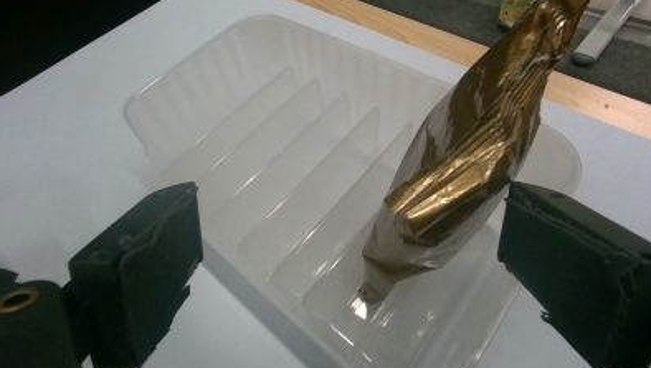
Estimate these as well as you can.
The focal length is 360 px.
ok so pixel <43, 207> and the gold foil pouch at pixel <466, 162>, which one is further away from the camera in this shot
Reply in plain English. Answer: Pixel <43, 207> is deeper.
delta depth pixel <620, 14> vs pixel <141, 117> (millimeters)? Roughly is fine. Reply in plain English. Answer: 935 mm.
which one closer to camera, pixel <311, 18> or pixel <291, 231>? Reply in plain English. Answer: It's pixel <291, 231>.
